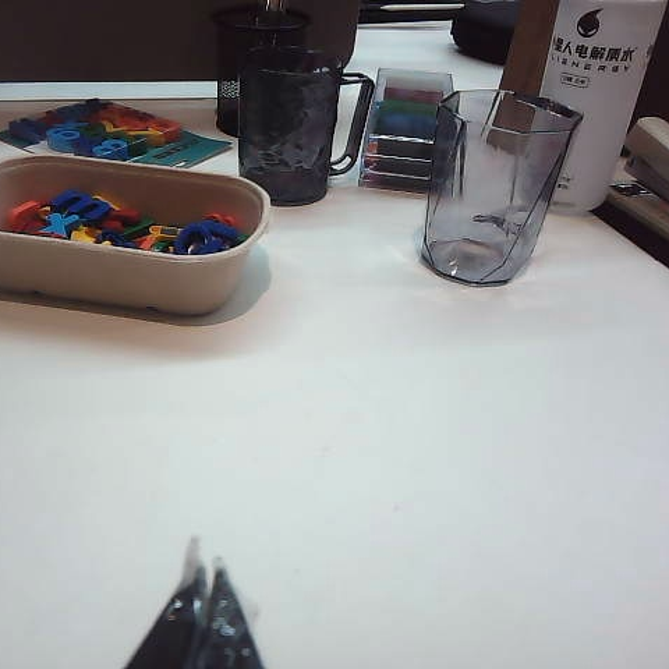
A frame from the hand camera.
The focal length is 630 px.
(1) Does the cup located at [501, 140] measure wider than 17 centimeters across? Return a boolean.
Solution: false
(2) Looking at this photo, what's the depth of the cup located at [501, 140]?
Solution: I'd estimate 34.8 centimeters.
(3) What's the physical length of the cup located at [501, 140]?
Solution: close to 12.2 centimeters
